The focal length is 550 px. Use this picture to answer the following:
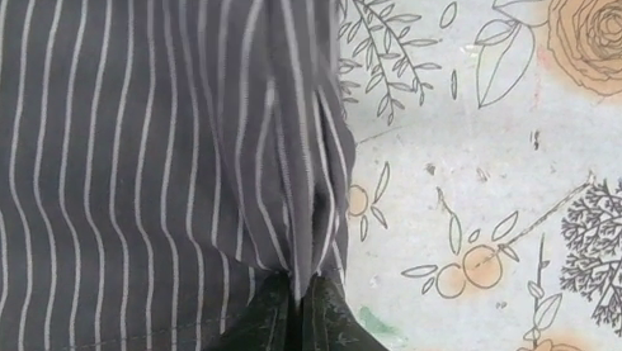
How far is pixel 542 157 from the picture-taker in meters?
0.156

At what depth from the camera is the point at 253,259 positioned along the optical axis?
0.484 ft

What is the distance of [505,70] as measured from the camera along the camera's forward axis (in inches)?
6.12

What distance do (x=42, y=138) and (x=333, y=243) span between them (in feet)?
0.270

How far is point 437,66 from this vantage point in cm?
15.4

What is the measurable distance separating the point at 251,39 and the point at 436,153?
0.059 metres

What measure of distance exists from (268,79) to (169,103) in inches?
1.10

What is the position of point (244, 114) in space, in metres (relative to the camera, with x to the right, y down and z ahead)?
(-0.017, -0.015, 0.143)

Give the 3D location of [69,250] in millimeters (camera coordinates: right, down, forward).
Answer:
(-66, 20, 147)

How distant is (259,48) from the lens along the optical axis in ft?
0.466

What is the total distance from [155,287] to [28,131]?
0.174ft

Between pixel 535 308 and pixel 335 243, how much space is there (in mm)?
62

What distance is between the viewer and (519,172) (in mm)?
156

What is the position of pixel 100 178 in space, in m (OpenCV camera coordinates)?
(-0.056, 0.001, 0.146)

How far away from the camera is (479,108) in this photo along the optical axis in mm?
155

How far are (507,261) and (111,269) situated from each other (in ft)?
0.367

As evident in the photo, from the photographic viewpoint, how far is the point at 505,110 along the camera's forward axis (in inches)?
6.12

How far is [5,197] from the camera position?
145mm
